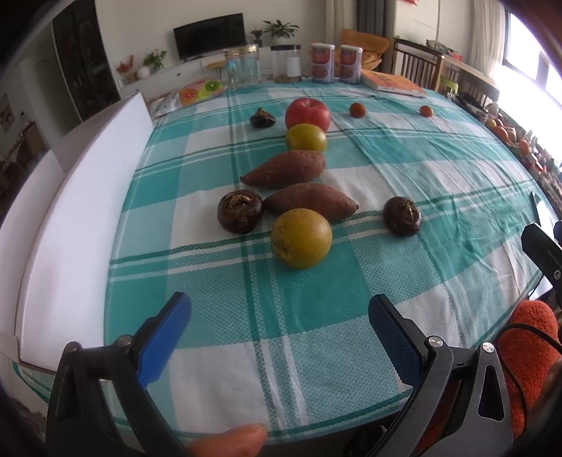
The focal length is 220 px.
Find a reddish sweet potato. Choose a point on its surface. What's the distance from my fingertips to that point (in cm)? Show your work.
Where the fingertips would meet: at (277, 289), depth ≈ 13.1 cm
Reddish sweet potato: at (291, 167), depth ≈ 22.0 cm
Ahead = object depth - fingertip depth = 22.0 - 13.1 = 8.9 cm
Right of the fingertips ≈ 1.4 cm
Down from the fingertips ≈ -10.3 cm
Total distance = sqrt(ahead^2 + right^2 + down^2) = sqrt(8.9^2 + 1.4^2 + (-10.3)^2) = 13.7 cm
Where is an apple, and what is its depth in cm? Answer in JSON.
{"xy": [305, 110], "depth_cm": 26.1}
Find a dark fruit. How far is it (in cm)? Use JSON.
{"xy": [241, 210], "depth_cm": 19.5}
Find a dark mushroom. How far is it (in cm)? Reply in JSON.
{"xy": [400, 213], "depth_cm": 18.8}
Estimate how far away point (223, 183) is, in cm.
25.4
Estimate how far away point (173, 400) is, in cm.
11.9
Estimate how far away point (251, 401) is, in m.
0.122
